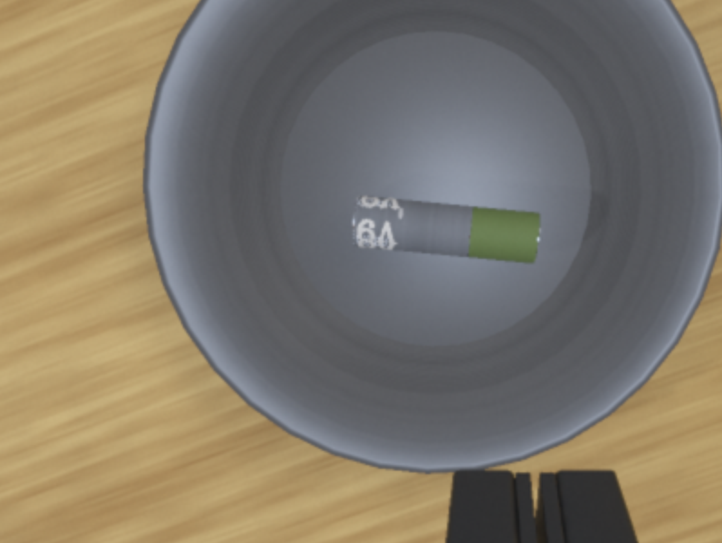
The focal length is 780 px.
Need depth of the plate at (446,107) from the camera.
28.6 centimetres.
Determine whether the spot at pixel (29,200) is located at a distance greater than 50 centimetres from the camera.
No.
Guess how far the spot at pixel (601,457) is from the lens.
29.2 centimetres.
From the camera's point of view, is the spot at pixel (585,19) or the spot at pixel (301,534) farther away?
The spot at pixel (301,534).
Between the plate at (446,107) and the battery at (446,228), what's the distance?
4.7 centimetres.
Range to the battery at (446,228)?
27.2 centimetres.
Camera-to-spot at pixel (509,341) range?
28.8 centimetres.
